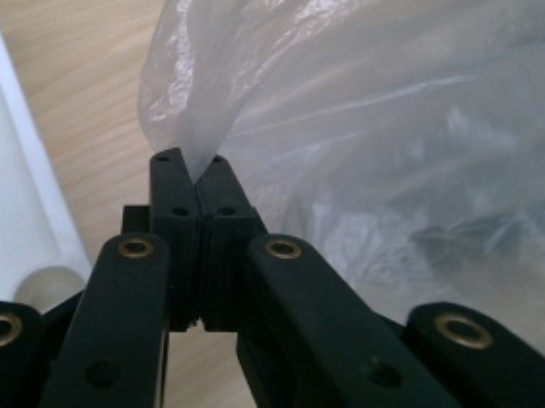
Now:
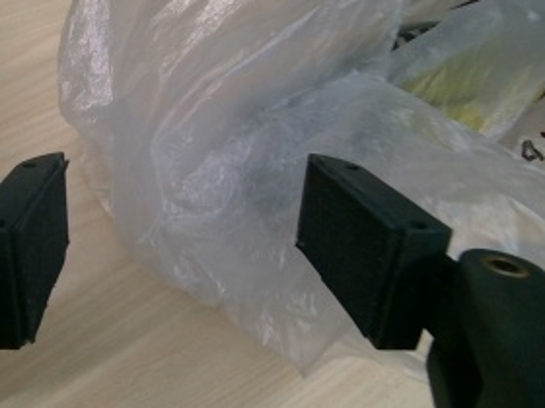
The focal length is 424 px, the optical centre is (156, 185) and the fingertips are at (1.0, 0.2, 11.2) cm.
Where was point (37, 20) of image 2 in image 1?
[116, 16]
